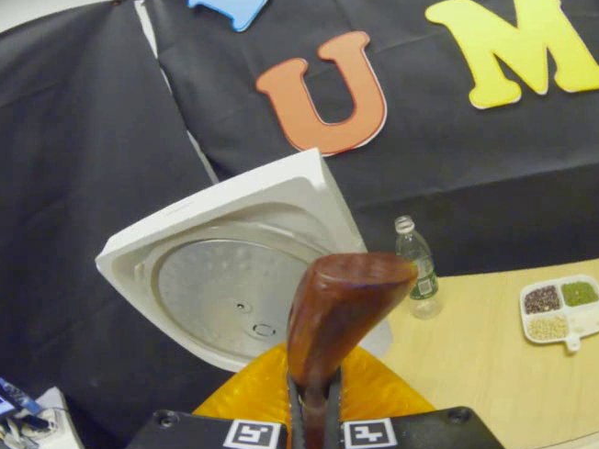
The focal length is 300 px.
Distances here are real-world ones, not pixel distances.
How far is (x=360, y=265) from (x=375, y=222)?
2.049ft

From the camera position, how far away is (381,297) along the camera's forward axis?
73 millimetres

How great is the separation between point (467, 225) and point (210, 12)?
935 mm

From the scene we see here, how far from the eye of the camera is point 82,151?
75.9cm

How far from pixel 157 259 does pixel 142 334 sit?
0.979 metres

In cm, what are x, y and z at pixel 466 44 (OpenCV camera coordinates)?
(34.0, -42.5, 42.8)

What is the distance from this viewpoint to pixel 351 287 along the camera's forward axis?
7.3cm

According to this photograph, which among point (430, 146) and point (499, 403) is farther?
point (430, 146)

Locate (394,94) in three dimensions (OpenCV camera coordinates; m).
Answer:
(0.202, -0.318, 0.555)

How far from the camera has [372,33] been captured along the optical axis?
514mm

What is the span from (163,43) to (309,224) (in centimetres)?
90.5

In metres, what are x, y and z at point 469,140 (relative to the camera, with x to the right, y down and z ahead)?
(0.346, -0.197, 0.510)

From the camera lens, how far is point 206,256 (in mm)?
203

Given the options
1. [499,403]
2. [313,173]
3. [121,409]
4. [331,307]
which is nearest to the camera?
[331,307]

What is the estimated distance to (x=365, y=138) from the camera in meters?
0.620

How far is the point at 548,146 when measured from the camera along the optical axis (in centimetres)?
41.2

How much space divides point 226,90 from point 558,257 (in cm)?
92.7

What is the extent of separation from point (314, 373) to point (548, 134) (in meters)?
0.637

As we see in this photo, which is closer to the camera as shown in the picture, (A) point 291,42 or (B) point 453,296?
(B) point 453,296

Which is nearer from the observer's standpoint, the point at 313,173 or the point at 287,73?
the point at 313,173

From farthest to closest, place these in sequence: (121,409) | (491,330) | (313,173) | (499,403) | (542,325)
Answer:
(121,409) → (491,330) → (542,325) → (499,403) → (313,173)

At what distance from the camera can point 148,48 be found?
2.184 feet

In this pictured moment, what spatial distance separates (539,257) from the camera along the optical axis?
494mm
